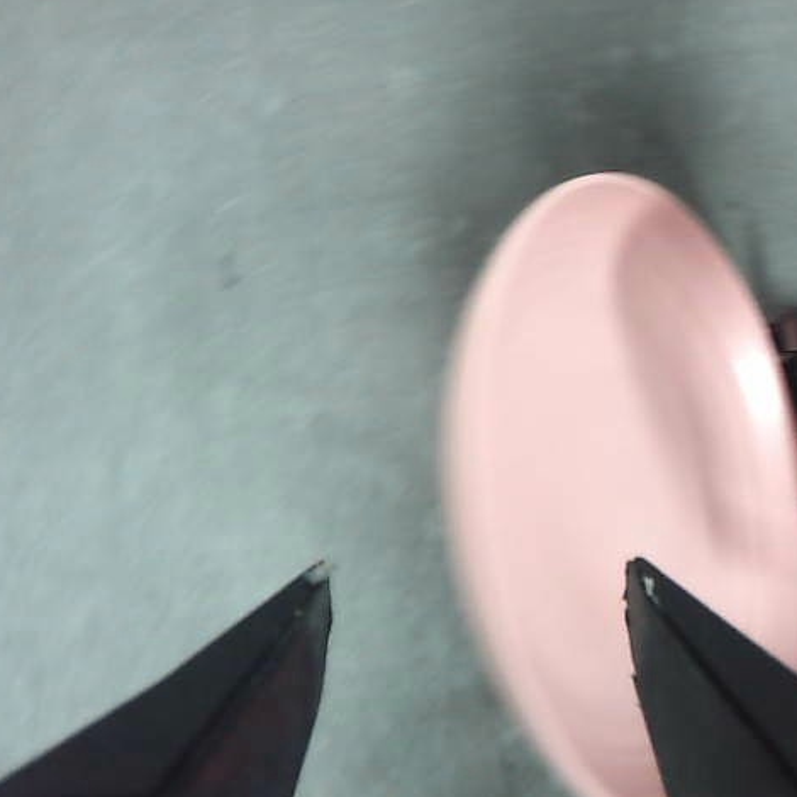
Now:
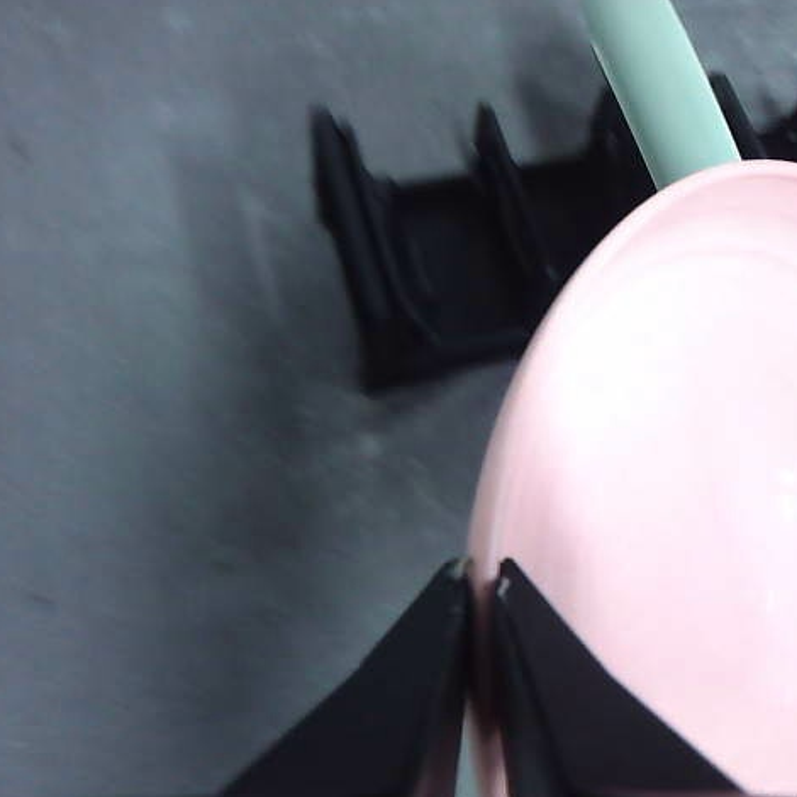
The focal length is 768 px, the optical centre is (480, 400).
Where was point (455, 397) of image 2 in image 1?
hidden
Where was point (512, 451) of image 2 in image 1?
moved
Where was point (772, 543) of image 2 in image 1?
out of view
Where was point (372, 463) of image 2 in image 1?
hidden
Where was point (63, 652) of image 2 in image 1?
out of view
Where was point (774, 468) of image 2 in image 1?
out of view
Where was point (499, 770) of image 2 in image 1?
moved
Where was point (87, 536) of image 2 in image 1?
hidden
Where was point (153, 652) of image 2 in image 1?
out of view
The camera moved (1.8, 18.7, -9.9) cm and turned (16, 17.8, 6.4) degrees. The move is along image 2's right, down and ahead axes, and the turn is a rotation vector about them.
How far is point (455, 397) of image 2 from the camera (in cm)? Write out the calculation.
Match in image 1: hidden, so can't triangulate
Depth: about 39.8 cm
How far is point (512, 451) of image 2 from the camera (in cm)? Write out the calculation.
Match in image 1: it moved, so can't triangulate
Depth: about 12.1 cm
